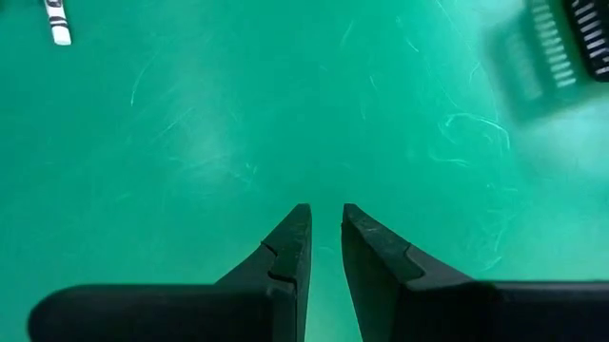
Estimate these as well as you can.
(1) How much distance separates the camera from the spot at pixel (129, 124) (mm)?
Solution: 196
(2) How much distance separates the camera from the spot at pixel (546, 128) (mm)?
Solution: 237
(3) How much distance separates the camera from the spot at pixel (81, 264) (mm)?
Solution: 188
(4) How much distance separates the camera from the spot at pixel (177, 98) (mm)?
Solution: 200
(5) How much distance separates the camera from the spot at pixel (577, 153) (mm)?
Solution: 239
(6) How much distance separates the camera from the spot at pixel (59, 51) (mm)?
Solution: 192
